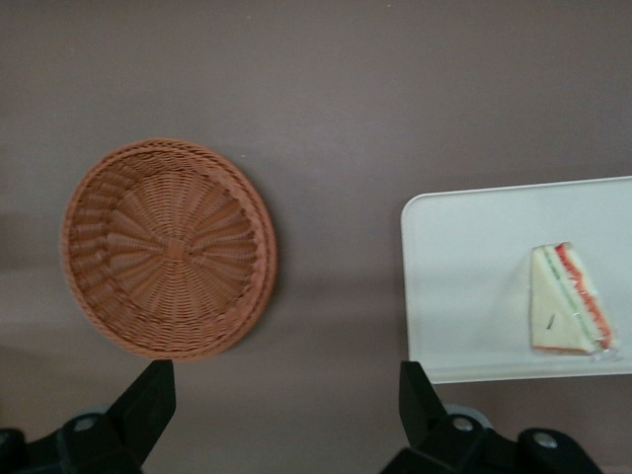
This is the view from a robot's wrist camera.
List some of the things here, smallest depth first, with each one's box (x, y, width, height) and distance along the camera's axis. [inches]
1. white rectangular tray: [402, 177, 230, 206]; 20.5 in
2. brown wicker basket: [62, 139, 214, 221]; 21.1 in

